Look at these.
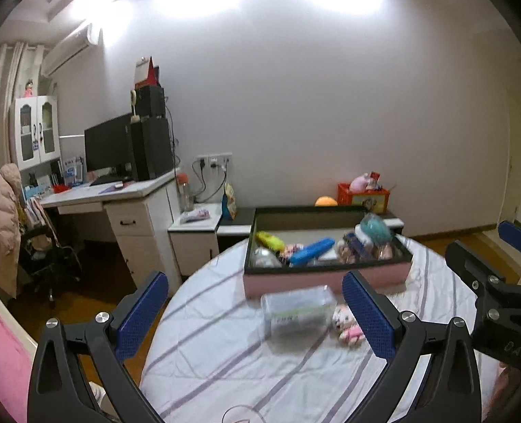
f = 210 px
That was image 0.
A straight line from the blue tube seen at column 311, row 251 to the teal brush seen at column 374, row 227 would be 13.0 centimetres long.
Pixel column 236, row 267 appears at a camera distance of 37.3 centimetres.
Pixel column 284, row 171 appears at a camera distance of 137.6 centimetres.
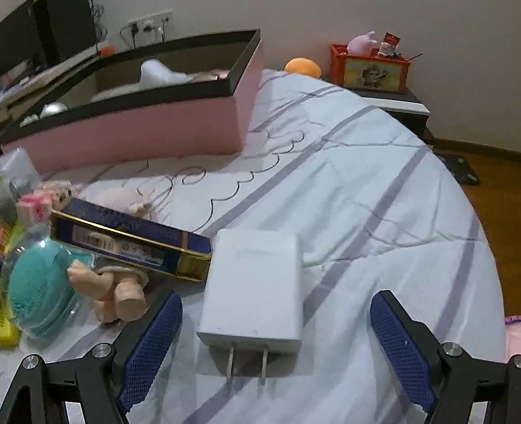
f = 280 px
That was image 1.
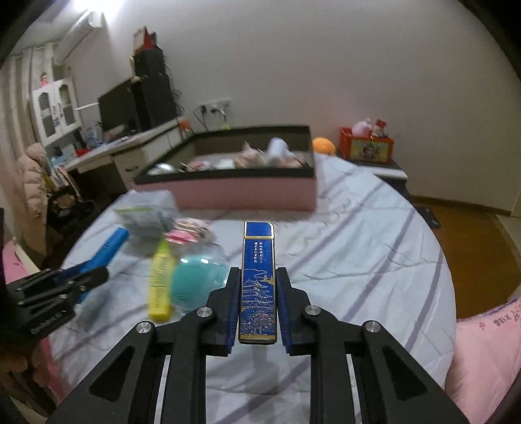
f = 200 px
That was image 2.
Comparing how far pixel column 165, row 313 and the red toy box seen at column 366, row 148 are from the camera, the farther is the red toy box seen at column 366, row 148.
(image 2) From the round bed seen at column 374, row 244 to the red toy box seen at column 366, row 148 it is 106.5 centimetres.
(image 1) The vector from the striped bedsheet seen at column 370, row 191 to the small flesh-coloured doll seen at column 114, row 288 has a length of 14.8 centimetres.
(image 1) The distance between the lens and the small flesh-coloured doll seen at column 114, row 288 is 10.9 centimetres.
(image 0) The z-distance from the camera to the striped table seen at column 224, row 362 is 19.5 centimetres.
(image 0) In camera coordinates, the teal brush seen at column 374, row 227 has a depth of 34.6 centimetres.
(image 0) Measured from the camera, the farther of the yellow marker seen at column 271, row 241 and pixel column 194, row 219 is pixel column 194, row 219.
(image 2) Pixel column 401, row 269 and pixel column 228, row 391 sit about 17.8 centimetres from each other.
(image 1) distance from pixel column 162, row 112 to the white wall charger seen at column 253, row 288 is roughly 14.1 centimetres
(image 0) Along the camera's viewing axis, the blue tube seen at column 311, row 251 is 34.2 centimetres out.
